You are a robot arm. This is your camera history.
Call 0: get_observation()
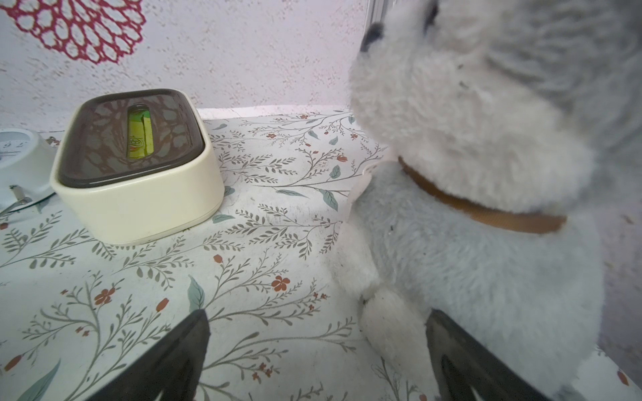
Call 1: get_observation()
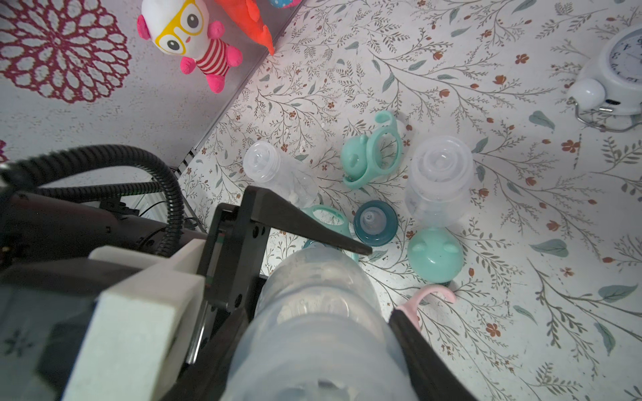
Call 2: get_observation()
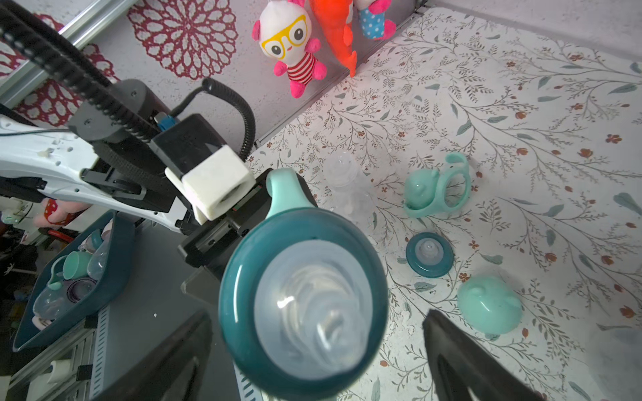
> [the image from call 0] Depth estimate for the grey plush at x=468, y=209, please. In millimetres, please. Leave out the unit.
97
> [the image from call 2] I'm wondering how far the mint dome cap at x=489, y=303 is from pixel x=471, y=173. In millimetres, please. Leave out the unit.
210
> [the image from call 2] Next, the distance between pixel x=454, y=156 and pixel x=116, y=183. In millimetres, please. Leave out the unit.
487
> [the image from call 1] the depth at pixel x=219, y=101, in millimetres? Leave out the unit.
633
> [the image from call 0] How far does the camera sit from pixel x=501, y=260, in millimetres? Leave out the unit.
95
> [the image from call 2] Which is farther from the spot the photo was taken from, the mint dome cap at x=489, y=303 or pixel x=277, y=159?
pixel x=277, y=159
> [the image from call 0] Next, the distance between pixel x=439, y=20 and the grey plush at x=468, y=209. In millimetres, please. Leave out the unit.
69
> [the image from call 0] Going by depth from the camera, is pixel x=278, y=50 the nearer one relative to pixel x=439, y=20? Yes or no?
No.
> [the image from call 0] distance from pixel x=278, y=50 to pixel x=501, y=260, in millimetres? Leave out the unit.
461
